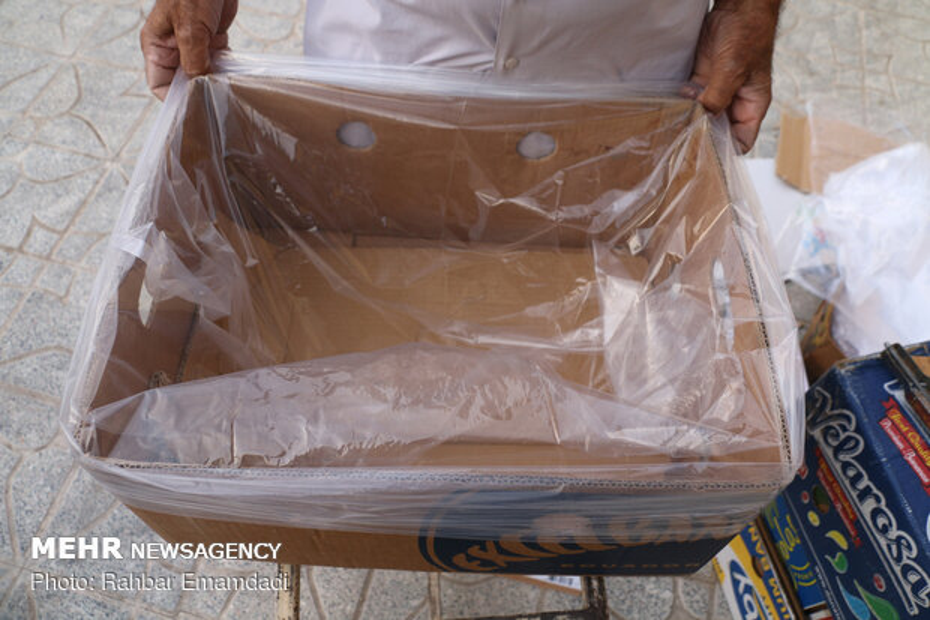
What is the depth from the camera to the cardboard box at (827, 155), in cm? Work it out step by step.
Edges: (777, 146), (895, 146)
True size parallel to the image plane ≈ 24.1 cm
Size in the image = 895 − 777 = 118 px
Focal length ≈ 630 px
Depth = focal length × true size ÷ size in the image = 630 × 24.1 ÷ 118 = 128.7 cm
